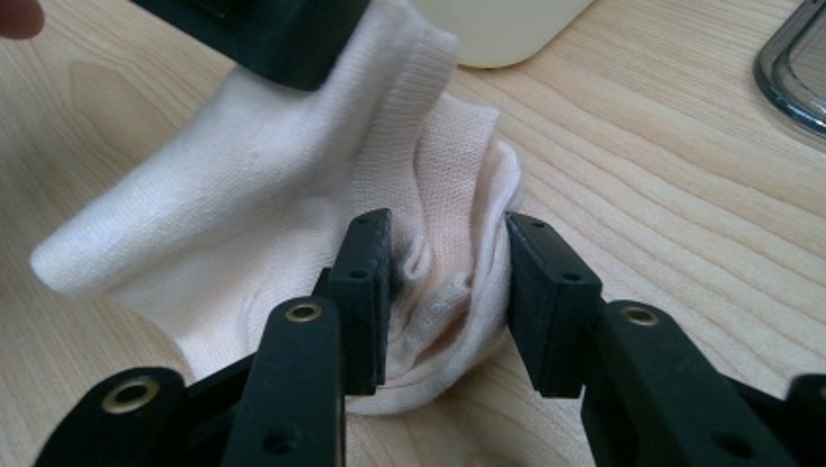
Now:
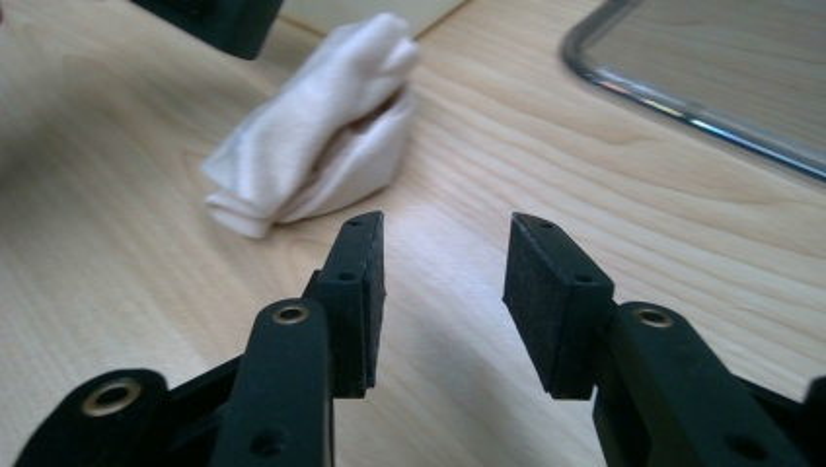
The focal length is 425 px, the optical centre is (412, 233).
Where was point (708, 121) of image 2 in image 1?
out of view
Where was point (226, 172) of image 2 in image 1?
hidden
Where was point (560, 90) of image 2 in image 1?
[763, 140]
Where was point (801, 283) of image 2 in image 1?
out of view
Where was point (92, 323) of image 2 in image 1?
out of view
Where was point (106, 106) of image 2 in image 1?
[125, 138]
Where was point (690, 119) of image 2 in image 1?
out of view
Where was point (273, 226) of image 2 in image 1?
hidden
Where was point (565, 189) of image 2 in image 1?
[816, 315]
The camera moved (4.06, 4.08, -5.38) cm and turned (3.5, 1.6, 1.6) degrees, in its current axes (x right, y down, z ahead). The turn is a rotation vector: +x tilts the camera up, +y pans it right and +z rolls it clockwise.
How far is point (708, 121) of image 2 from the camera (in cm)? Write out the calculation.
Same point in image 1: out of view, so can't triangulate
Estimated depth ≈ 17.4 cm
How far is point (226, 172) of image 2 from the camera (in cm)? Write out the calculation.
Same point in image 1: hidden, so can't triangulate
Estimated depth ≈ 14.5 cm
